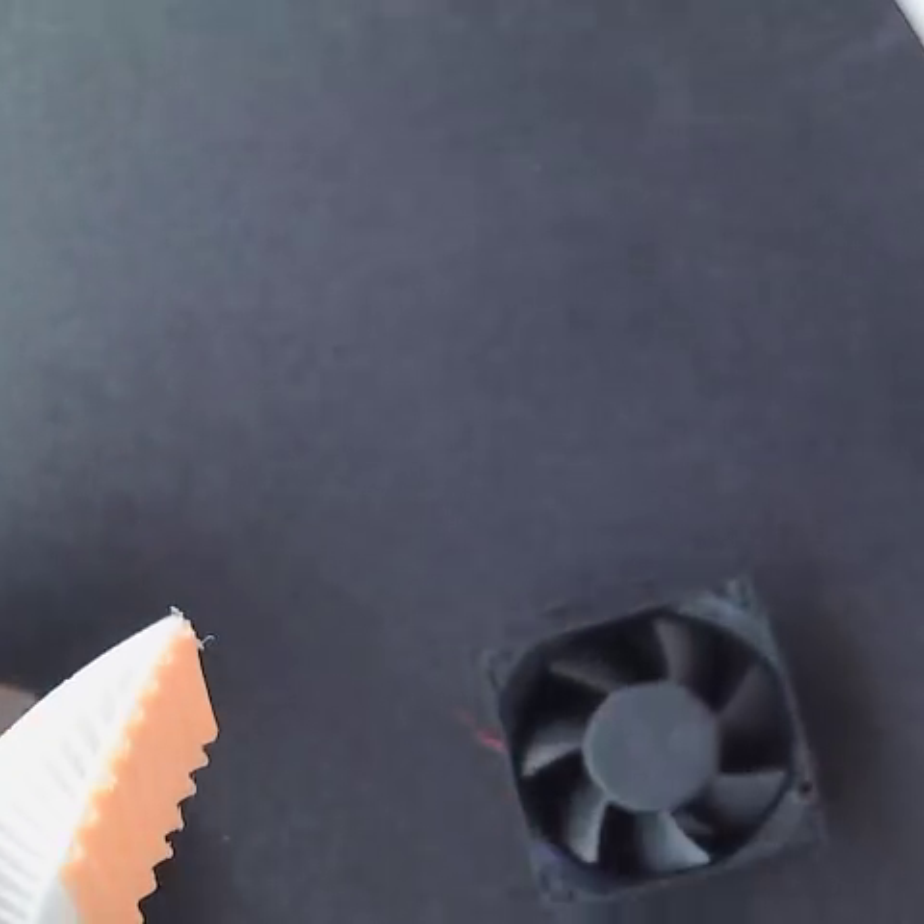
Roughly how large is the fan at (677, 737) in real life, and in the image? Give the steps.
Physical span ~ 9.0 cm
Edge pixels: (518, 786), (787, 705)
Span in the image = sqrt((787 - 518)**2 + (786 - 705)**2) = 281 px
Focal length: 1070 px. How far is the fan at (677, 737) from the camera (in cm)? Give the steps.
Depth = focal length * physical span / span in the image = 1070 * 9.0 / 281 = 34.3 cm
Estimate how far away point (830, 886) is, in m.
0.333
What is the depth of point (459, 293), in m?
0.423
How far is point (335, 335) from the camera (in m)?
0.423
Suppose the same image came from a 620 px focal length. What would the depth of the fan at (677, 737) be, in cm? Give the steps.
Depth = focal length * physical span / span in the image = 620 * 9.0 / 281 = 19.9 cm
